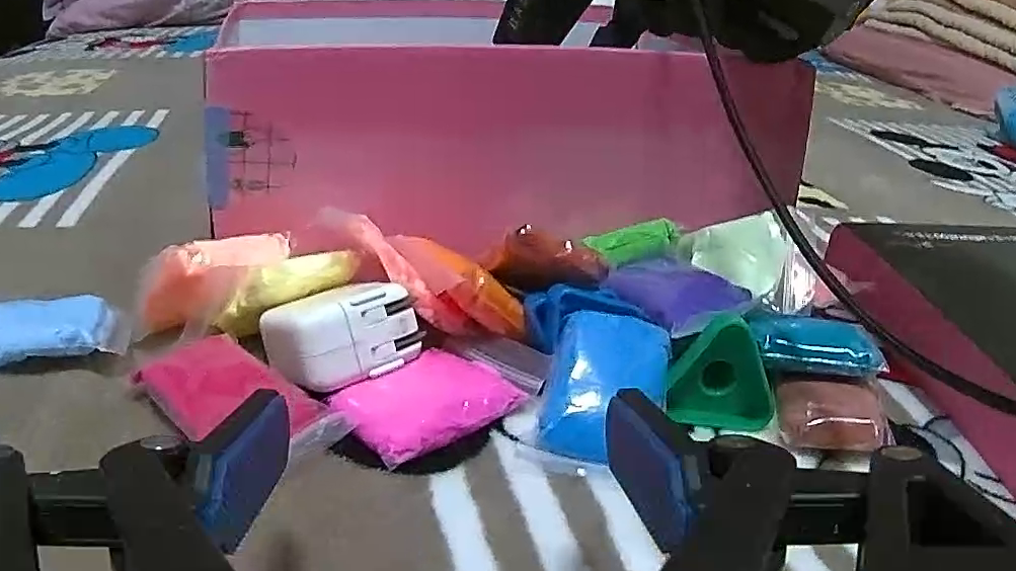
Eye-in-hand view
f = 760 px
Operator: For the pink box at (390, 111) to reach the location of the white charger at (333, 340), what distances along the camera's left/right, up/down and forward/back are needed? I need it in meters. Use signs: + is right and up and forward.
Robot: -0.014, -0.079, -0.051
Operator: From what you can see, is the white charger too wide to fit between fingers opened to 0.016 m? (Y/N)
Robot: Y
